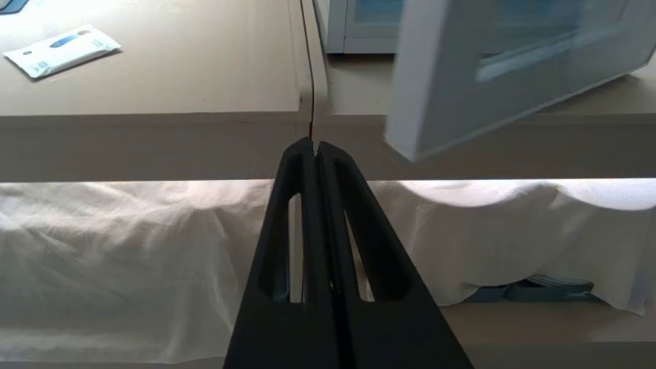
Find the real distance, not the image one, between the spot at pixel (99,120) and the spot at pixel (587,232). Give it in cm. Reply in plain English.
Just about 76 cm.

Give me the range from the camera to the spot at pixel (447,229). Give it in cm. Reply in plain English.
Somewhere near 83 cm.

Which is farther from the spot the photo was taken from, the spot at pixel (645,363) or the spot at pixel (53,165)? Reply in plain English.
That's the spot at pixel (645,363).

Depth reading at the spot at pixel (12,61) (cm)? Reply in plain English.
I'd say 57 cm.

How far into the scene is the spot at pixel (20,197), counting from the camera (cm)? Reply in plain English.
Depth: 81 cm.

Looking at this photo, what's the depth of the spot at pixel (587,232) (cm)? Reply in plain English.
Close to 85 cm.

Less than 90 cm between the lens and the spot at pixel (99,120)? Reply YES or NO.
YES

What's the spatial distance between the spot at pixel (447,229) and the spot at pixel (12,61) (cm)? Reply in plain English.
68 cm or so.

